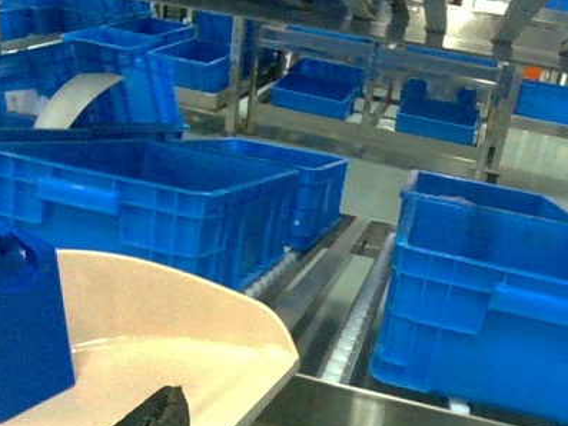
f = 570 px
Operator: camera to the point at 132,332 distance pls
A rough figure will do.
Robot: The point at 132,332 lies at roughly 0.35 m from the camera.
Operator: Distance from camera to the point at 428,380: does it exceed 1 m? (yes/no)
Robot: No.
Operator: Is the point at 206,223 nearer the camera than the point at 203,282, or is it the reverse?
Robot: In the depth comparison of the point at 206,223 and the point at 203,282, the closer one is the point at 203,282.
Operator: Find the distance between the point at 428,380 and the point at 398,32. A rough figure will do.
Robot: The segment joining the point at 428,380 and the point at 398,32 has a length of 0.92 m.
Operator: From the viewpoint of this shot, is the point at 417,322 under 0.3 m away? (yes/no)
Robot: No.
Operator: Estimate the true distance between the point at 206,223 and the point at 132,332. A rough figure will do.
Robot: The direct distance between the point at 206,223 and the point at 132,332 works out to 0.35 m.
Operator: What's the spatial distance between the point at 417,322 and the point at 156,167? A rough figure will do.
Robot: The point at 417,322 and the point at 156,167 sit about 0.69 m from each other.
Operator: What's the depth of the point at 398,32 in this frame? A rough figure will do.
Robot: The camera is separated from the point at 398,32 by 1.30 m.
